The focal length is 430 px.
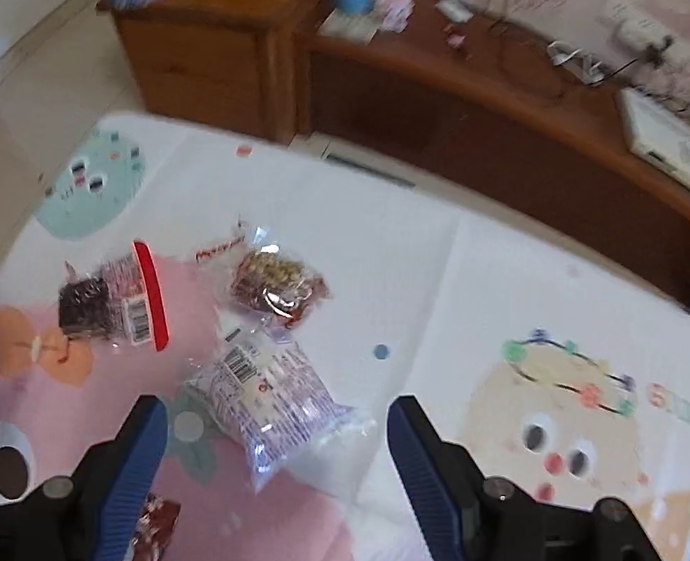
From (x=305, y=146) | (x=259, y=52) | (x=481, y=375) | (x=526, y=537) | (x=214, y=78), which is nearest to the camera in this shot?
(x=526, y=537)

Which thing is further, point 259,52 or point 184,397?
point 259,52

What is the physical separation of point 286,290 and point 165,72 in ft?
3.273

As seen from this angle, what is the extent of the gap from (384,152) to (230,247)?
0.935 m

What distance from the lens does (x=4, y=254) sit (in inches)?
38.18

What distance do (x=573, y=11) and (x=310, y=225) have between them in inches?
44.41

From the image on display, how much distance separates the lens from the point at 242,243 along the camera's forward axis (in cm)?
30.4

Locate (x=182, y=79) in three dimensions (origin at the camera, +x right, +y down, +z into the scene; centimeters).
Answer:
(-40.7, -53.4, 96.9)

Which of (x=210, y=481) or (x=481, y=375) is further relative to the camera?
(x=481, y=375)

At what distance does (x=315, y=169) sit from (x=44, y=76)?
1.747 meters

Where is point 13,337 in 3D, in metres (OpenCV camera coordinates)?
(-0.255, 0.044, 0.256)

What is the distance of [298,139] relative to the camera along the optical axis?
3.886 feet

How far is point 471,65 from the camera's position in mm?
885

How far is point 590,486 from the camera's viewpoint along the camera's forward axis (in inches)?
9.85

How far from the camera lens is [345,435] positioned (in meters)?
0.256

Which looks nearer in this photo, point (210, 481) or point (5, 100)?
point (210, 481)

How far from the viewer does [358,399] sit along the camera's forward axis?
0.266 m

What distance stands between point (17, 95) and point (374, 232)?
1825 millimetres

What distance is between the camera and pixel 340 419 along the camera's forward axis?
26.0 cm

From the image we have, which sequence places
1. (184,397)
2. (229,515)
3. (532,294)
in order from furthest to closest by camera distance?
(532,294) → (184,397) → (229,515)

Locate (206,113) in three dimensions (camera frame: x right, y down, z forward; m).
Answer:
(-0.371, -0.468, 1.073)

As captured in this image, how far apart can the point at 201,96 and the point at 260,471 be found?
104.9 cm

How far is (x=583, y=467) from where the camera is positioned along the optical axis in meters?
0.256
